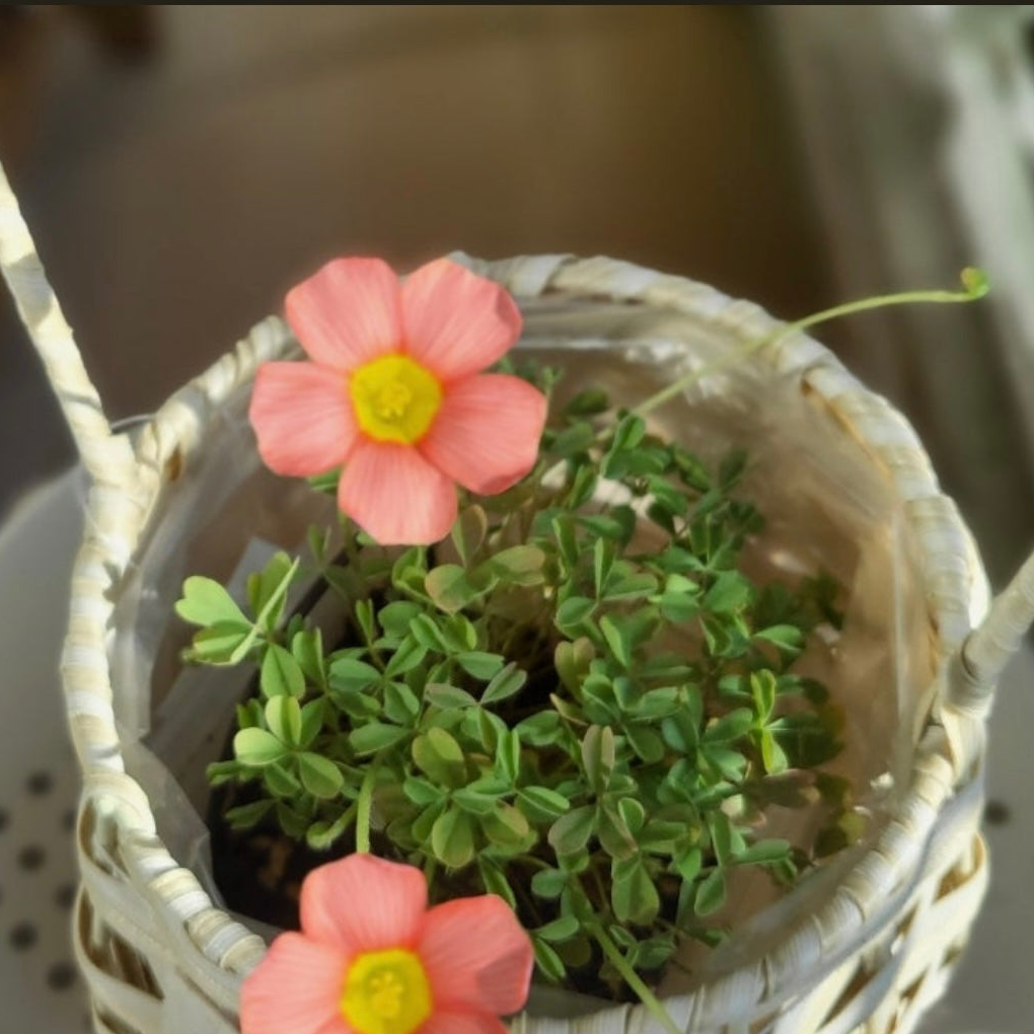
camera to the pink flower near (398, 394) distance pls
I need it in centimeters. No need to be exact. Answer in JSON.
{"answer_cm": 31}
Does the camera see the thin green stem near (816, 319) from a shorter distance than the spot at (24, 973)? Answer in JSON.
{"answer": true}
Give the depth of the oxalis plant relative to the camera. I need it in centimeters. No need to be exact. Answer in JSON.
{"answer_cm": 36}
How much distance separates the camera from the spot at (186, 450) in centimeters? No need to be exact. Answer in JSON.
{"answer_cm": 36}
